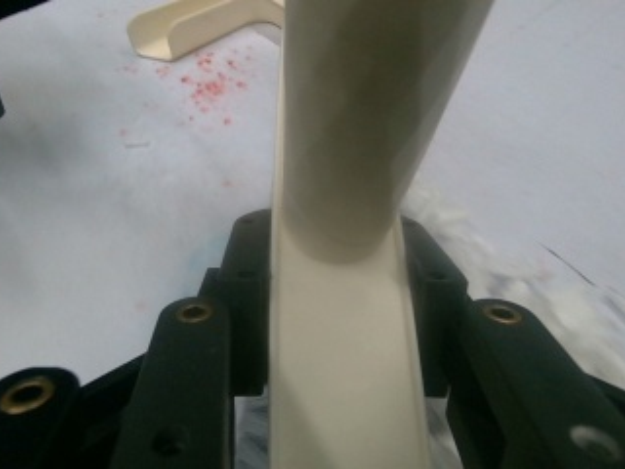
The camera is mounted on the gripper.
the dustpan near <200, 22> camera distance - 26.2 centimetres
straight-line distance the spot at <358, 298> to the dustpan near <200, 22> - 24.3 centimetres
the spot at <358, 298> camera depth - 8.4 centimetres
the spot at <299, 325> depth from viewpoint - 8.0 centimetres
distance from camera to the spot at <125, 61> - 26.9 centimetres
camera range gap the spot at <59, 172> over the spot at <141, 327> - 5.0 centimetres
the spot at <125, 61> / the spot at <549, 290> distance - 27.1 centimetres
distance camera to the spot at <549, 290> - 17.0 centimetres
